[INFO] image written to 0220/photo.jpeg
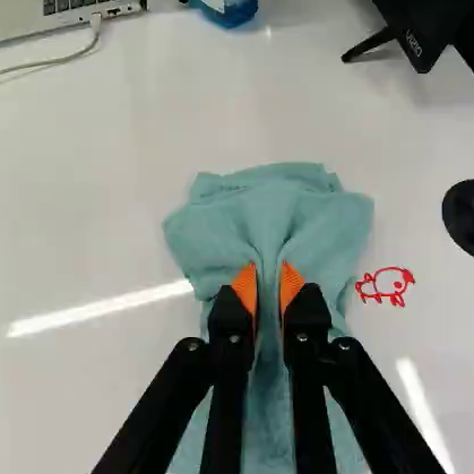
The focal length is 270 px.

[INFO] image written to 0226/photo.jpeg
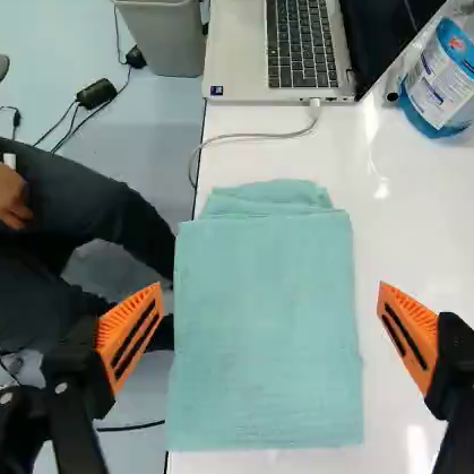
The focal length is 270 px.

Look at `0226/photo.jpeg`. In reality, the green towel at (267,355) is 7.4in wide.
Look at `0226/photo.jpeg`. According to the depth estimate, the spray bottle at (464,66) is 11.5in from the camera.
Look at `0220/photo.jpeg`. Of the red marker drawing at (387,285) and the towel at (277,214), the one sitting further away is the red marker drawing.
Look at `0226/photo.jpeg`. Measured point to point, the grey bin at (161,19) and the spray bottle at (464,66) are 51.7in apart.
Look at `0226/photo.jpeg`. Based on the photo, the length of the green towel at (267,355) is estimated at 10.8in.
